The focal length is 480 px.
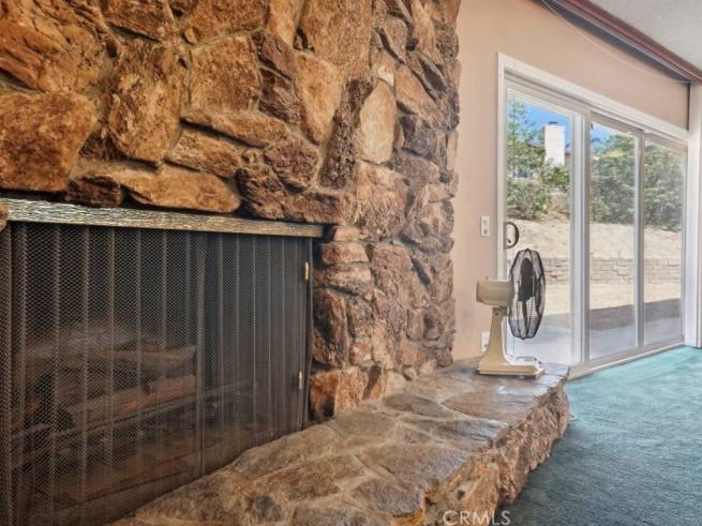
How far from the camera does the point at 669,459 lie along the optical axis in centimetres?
206

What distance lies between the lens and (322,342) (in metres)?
1.82

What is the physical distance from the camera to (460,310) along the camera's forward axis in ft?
8.65

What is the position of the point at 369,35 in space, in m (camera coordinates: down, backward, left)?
(-0.89, -1.86, -0.07)

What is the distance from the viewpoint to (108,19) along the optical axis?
1.12 m

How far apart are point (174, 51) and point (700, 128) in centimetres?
496

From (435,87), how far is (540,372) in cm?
149

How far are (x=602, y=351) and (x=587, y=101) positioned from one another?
1.93 metres

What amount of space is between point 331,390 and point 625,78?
3.59 meters

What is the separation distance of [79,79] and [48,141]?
6.4 inches

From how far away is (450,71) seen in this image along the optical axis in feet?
7.90

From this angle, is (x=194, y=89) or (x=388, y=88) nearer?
(x=194, y=89)

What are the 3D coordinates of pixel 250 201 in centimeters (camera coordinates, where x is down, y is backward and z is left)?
(-19, -147, 31)

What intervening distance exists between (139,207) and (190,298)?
0.30m

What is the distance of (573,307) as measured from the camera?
11.4 ft

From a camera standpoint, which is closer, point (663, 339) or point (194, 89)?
point (194, 89)

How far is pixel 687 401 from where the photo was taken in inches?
112

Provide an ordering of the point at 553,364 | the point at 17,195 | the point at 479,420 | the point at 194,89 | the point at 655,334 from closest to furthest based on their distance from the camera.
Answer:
the point at 17,195, the point at 194,89, the point at 479,420, the point at 553,364, the point at 655,334

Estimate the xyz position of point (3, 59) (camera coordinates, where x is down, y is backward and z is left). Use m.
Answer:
(-0.40, -0.97, 0.69)

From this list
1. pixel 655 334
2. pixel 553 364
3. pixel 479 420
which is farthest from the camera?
pixel 655 334

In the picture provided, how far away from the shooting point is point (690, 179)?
449 centimetres

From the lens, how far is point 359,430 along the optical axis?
1677 millimetres

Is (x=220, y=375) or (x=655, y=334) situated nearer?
(x=220, y=375)
